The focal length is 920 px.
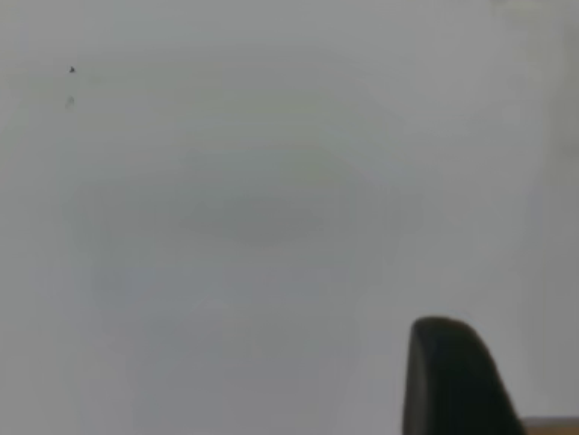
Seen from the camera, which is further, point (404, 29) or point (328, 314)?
point (404, 29)

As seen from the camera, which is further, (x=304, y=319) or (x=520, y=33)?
(x=520, y=33)

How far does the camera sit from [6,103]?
1.711 feet

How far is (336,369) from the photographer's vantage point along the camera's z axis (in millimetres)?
469

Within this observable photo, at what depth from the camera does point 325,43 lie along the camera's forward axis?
0.544 m

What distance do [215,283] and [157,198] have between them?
0.058 metres

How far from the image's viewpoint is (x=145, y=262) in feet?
1.597

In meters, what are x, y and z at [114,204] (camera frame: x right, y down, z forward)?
(-0.095, -0.007, 0.499)

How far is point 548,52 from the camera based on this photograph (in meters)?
0.545

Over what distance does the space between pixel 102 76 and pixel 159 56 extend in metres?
0.036

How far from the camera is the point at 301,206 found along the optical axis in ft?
1.647

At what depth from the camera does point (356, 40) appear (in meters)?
0.546

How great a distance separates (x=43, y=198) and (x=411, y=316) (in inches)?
8.13

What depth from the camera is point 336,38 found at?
0.546 m

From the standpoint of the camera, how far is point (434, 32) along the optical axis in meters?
0.549

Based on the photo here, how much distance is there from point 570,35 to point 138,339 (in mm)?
304

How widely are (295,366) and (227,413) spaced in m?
0.041

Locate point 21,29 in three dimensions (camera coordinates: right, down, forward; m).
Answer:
(-0.160, -0.113, 0.542)

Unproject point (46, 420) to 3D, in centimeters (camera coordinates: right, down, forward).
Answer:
(-11.9, 10.0, 45.4)

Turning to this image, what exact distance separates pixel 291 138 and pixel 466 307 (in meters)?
0.131
